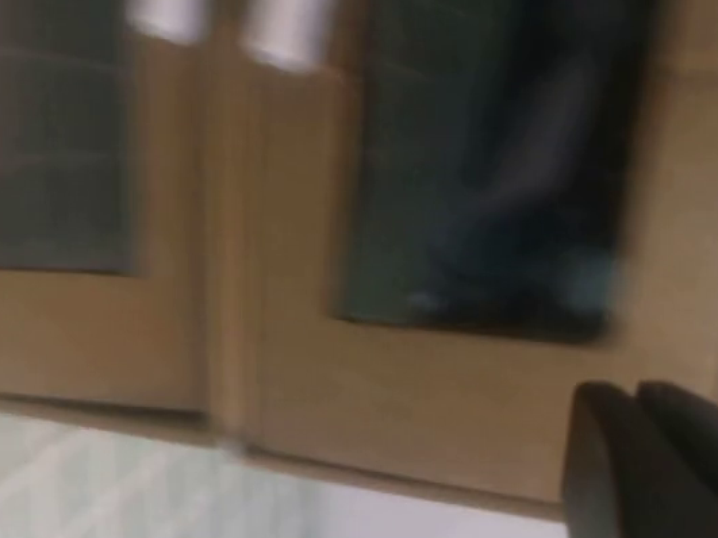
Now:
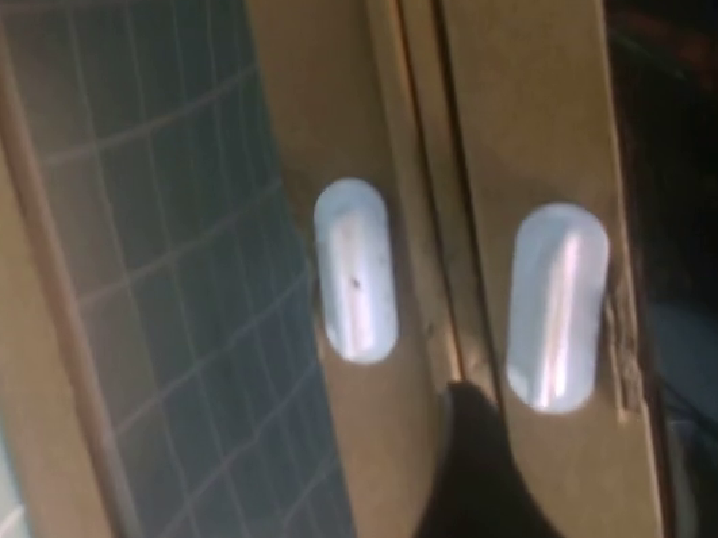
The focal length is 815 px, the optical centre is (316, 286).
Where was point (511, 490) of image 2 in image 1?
on the gripper
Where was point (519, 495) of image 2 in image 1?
on the gripper
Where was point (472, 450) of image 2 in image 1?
on the gripper
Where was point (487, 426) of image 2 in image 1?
on the gripper
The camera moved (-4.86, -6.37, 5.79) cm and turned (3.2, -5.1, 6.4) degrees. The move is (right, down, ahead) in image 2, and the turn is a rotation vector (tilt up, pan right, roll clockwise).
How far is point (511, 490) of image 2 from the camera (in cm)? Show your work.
Same point in image 1: it moves with the camera, so can't triangulate
Depth by eye: about 8.4 cm
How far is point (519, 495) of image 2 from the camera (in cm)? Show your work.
Same point in image 1: it moves with the camera, so can't triangulate
Depth by eye: about 8.3 cm
